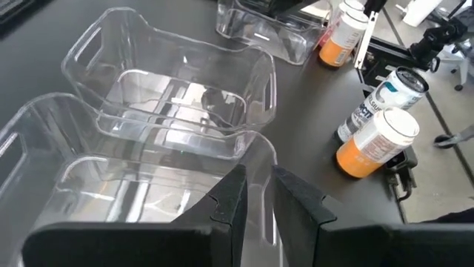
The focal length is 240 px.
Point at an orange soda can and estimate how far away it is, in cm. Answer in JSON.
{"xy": [351, 27], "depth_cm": 53.4}
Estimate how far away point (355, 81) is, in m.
0.602
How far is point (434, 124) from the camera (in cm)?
216.6
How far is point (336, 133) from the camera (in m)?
0.466
